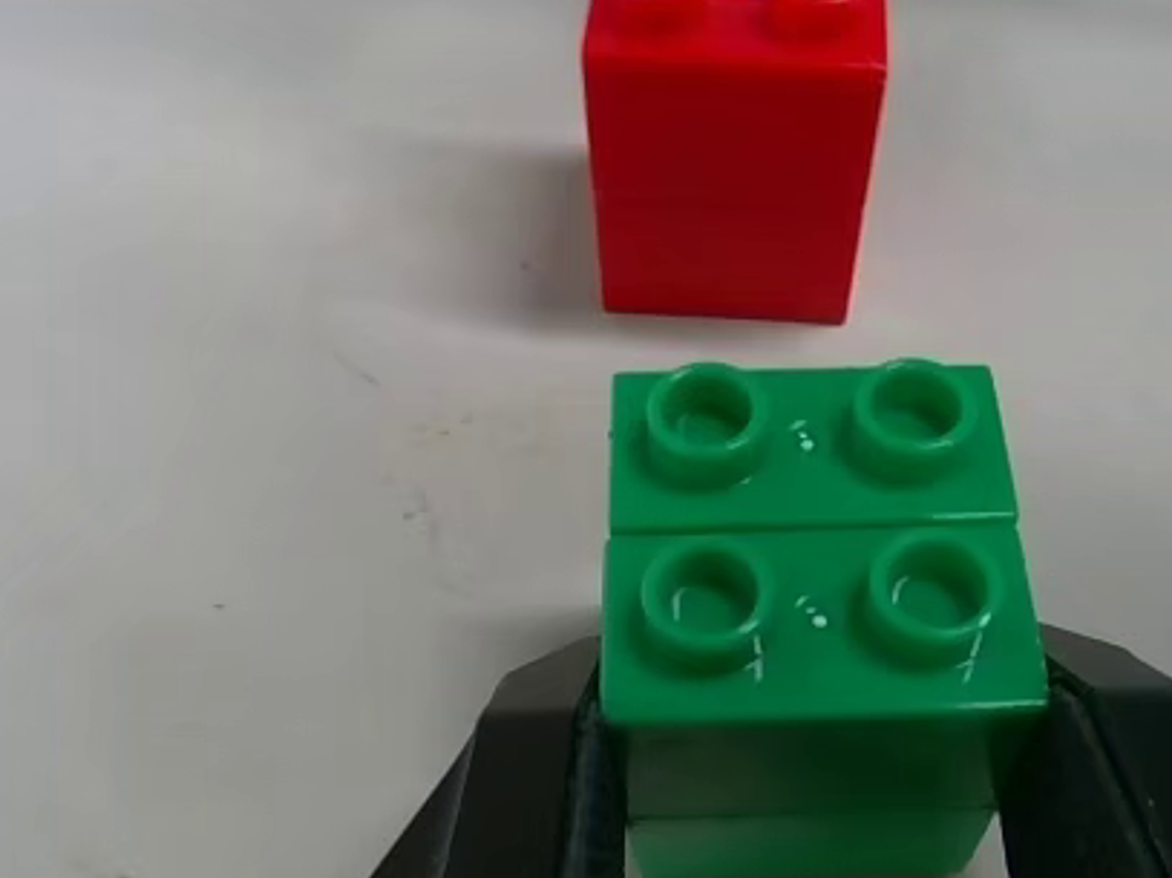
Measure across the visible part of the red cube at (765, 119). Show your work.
Physical span ≈ 2.8 cm
Opposite edges: (586, 119), (879, 119)
Apparent span = 879 - 586 = 293 px
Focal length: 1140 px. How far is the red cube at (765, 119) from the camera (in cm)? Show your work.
Depth = focal length × physical span / apparent span = 1140 × 2.8 / 293 = 10.9 cm
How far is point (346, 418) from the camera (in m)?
0.128
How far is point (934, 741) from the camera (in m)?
0.083
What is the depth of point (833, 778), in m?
0.087
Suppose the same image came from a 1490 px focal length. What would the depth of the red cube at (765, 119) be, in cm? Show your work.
Depth = focal length × physical span / apparent span = 1490 × 2.8 / 293 = 14.2 cm
